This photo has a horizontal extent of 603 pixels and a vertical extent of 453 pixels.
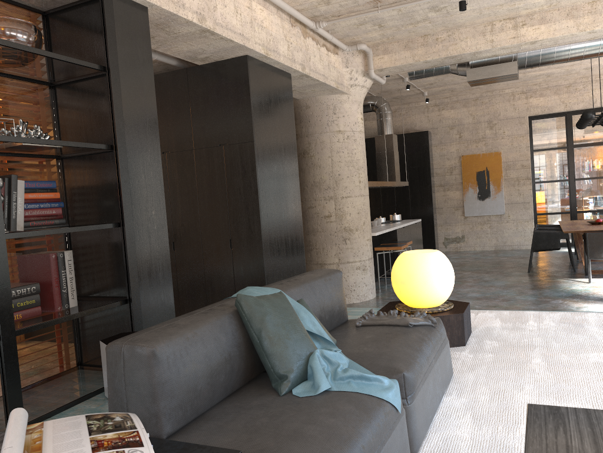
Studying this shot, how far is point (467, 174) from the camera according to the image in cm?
1279

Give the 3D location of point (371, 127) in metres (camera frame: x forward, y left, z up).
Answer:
(13.74, -1.85, 2.59)

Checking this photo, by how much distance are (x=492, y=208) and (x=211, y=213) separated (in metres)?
9.07

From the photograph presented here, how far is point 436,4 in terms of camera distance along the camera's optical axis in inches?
235

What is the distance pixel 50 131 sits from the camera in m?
3.69

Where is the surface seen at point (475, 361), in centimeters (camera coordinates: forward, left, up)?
(328, -109, -85)

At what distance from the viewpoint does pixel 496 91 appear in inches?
489

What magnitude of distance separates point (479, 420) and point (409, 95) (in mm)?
10576

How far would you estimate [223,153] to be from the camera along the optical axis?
5.33 metres

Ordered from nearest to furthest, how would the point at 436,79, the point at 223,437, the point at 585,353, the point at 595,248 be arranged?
the point at 223,437 < the point at 585,353 < the point at 595,248 < the point at 436,79

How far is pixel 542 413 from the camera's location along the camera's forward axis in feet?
5.78

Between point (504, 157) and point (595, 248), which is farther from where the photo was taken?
point (504, 157)

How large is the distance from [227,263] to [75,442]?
436 cm

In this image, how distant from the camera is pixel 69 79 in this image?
361cm

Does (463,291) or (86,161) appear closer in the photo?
(86,161)

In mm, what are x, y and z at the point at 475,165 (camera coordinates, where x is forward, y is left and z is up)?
(12701, -4232, 1482)

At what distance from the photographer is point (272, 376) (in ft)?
6.53

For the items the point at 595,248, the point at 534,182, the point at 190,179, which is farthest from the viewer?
the point at 534,182

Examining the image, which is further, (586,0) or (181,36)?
(586,0)

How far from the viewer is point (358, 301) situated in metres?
7.67

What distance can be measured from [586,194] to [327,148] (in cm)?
765

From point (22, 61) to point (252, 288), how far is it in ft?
6.79

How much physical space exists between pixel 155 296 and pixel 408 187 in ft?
33.4
